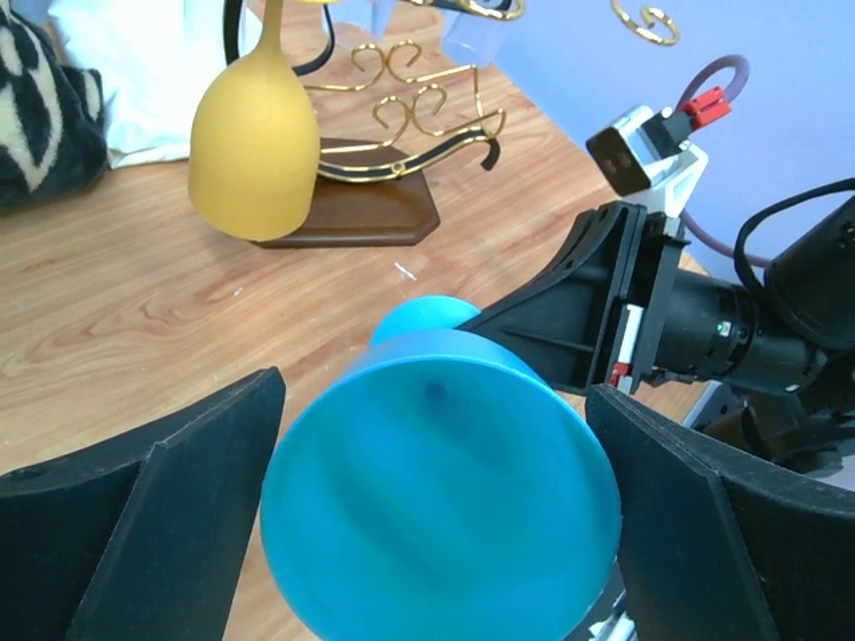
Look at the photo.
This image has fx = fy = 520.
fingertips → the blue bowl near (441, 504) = 3.2 cm
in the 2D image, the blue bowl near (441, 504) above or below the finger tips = below
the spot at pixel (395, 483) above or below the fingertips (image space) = below
